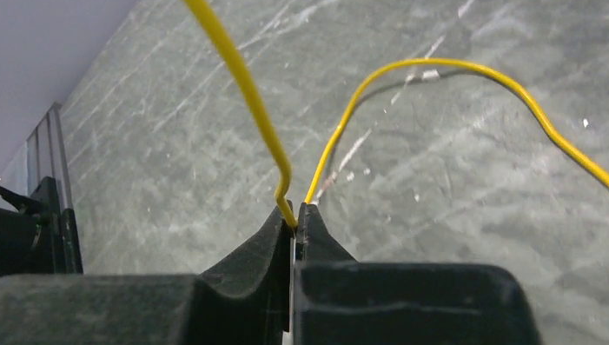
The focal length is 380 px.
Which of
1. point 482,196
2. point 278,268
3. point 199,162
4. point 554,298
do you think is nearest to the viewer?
point 278,268

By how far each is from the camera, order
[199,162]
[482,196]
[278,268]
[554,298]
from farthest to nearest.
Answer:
1. [199,162]
2. [482,196]
3. [554,298]
4. [278,268]

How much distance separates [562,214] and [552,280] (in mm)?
22

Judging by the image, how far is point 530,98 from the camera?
0.461 ft

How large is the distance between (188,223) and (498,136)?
0.613ft

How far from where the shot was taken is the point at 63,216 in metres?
0.375

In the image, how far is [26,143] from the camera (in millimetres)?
580

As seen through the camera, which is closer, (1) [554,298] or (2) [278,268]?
(2) [278,268]

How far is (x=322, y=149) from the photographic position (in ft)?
0.650

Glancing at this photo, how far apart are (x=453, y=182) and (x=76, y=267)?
0.312 m

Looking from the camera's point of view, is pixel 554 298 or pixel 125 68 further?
pixel 125 68

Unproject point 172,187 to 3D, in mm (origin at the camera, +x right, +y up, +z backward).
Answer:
(-95, -11, -275)

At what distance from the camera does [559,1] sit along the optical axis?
0.491 feet

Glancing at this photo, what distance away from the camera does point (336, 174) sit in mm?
186

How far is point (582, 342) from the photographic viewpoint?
10.5cm

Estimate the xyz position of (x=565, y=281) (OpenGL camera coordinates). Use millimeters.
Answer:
(80, -33, -113)

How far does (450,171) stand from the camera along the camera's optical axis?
5.91 inches

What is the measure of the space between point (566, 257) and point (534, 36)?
90mm

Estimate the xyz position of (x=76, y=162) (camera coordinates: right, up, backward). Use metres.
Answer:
(-0.256, 0.012, -0.425)

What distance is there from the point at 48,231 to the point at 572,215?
0.408 meters

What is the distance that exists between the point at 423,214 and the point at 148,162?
0.243 metres

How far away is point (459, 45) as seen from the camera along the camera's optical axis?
0.562ft

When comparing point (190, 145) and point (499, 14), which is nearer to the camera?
point (499, 14)
